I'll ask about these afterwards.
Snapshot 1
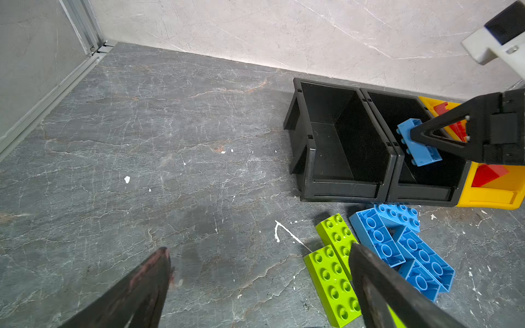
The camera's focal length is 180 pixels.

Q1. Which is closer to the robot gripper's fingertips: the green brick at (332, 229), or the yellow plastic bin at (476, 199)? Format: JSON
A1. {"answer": "green brick"}

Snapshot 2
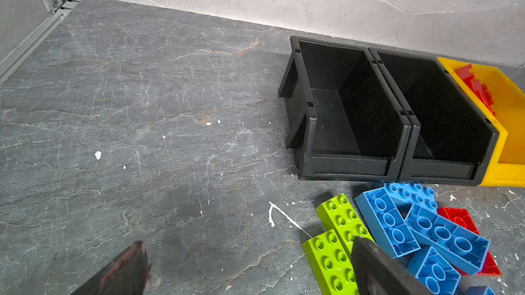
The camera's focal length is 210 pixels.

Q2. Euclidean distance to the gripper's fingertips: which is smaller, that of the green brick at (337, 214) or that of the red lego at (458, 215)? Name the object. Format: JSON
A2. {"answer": "green brick"}

